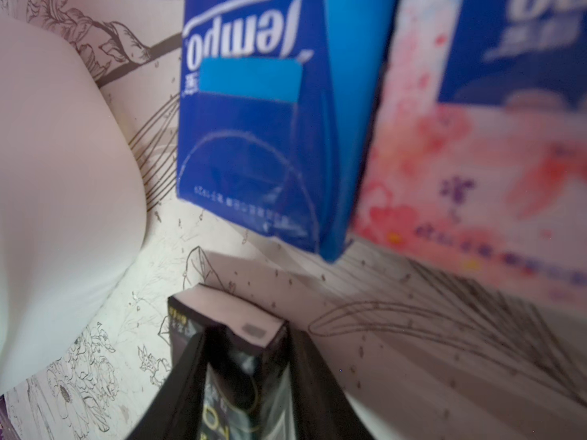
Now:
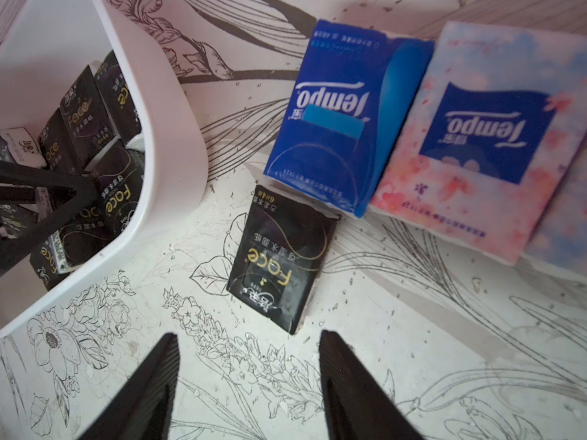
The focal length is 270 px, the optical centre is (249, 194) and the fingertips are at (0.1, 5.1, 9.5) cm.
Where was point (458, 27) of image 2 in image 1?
out of view
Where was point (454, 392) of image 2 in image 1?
out of view
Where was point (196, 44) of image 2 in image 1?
[107, 27]
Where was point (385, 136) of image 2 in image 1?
[351, 80]
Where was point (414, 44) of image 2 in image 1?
out of view
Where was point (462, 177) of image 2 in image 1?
[581, 141]
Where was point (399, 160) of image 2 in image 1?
[393, 129]
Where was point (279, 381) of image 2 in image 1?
out of view
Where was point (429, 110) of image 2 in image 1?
out of view
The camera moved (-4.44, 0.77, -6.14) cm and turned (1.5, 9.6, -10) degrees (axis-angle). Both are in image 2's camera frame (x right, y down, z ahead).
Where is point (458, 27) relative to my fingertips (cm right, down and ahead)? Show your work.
Same point in image 1: out of view, so can't triangulate
Estimated depth ≈ 10.3 cm
Right of the camera ≈ 8.0 cm
Down from the camera ≈ -5.9 cm
From the fingertips = (right, down, depth) - fingertips = (8.0, -5.9, 10.3) - (0.1, 5.1, 9.5) = (7.9, -11.0, 0.8) cm
Between the fingers? no
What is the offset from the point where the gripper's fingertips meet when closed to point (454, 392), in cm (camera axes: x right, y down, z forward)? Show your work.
Same point in image 1: out of view, so can't triangulate
Estimated depth ≈ 12.9 cm
Right of the camera ≈ 9.8 cm
Down from the camera ≈ 8.9 cm
From the fingertips = (right, down, depth) - fingertips = (9.8, 8.9, 12.9) - (0.1, 5.1, 9.5) = (9.7, 3.8, 3.4) cm
Between the fingers? no
